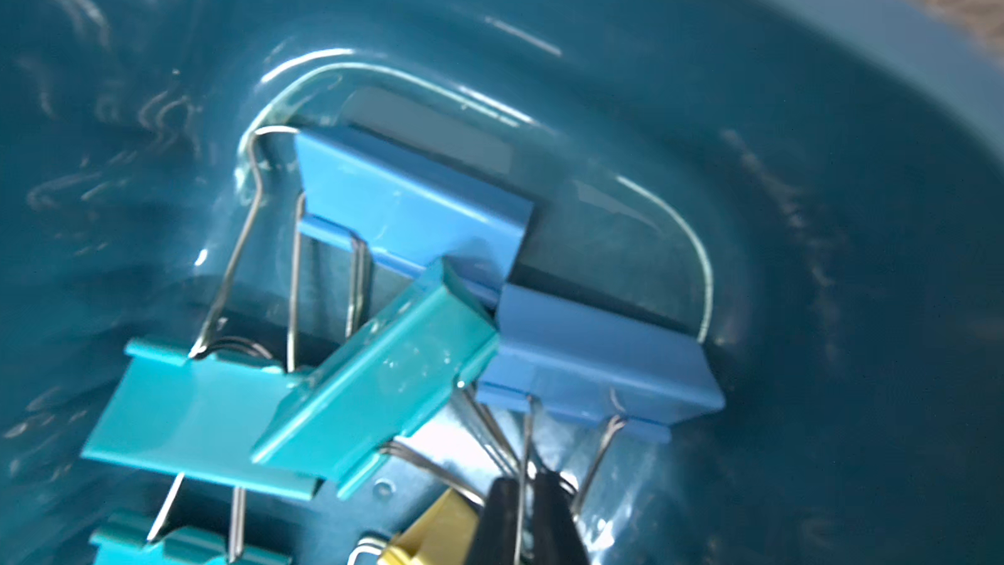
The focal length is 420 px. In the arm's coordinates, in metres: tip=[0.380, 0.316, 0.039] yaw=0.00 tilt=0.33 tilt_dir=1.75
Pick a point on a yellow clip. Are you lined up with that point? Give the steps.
Yellow clip: at (421, 559)
Spot straight below the gripper: (525, 452)
Error right in the image ≈ -0.024 m
Error up in the image ≈ -0.016 m
Image right, in the arm's axes = (cos(yaw), sin(yaw)) = (cos(0.00), sin(0.00)) = (1.000, 0.000)
Image up, in the arm's axes = (-sin(yaw), cos(yaw)) = (0.000, 1.000)
Move = error right × image right + error up × image up = -0.024 × (1.000, 0.000) + (-0.016) × (0.000, 1.000) = (-0.024, -0.016) m
Goal = tip + move = (0.380, 0.316) + (-0.024, -0.016) = (0.356, 0.300) m
Length of the move = √((-0.024)² + (-0.016)²) = 0.029 m
Lined up (within 0.02 m)? 0.029 ≥ 0.02, so no
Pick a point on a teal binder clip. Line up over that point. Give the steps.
Teal binder clip: at (186, 415)
Spot straight below the gripper: (525, 452)
Error right in the image ≈ -0.080 m
Error up in the image ≈ 0.015 m
Image right, in the arm's axes = (cos(yaw), sin(yaw)) = (cos(0.00), sin(0.00)) = (1.000, 0.000)
Image up, in the arm's axes = (-sin(yaw), cos(yaw)) = (0.000, 1.000)
Move = error right × image right + error up × image up = -0.080 × (1.000, 0.000) + 0.015 × (0.000, 1.000) = (-0.080, 0.015) m
Goal = tip + move = (0.380, 0.316) + (-0.080, 0.015) = (0.300, 0.331) m
Length of the move = √((-0.080)² + 0.015²) = 0.081 m
Lined up already (within 0.02 m)? 0.081 ≥ 0.02, so no
